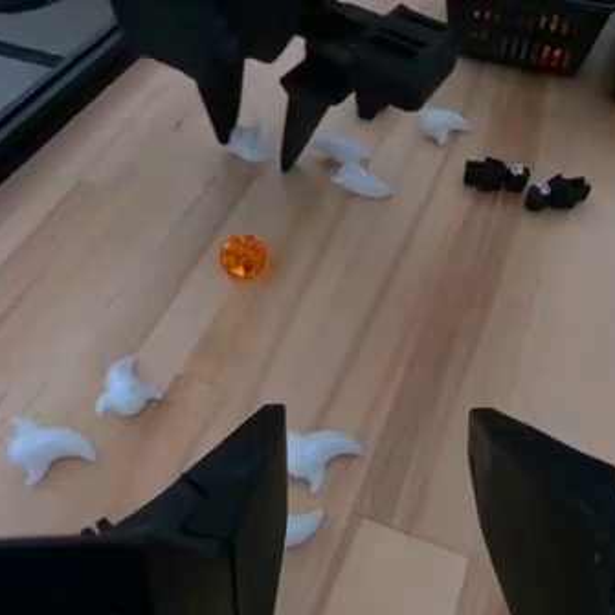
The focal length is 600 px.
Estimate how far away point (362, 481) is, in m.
0.23
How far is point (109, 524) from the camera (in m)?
0.21
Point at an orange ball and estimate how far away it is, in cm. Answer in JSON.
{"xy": [245, 250], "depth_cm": 28.7}
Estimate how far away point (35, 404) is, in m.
0.25
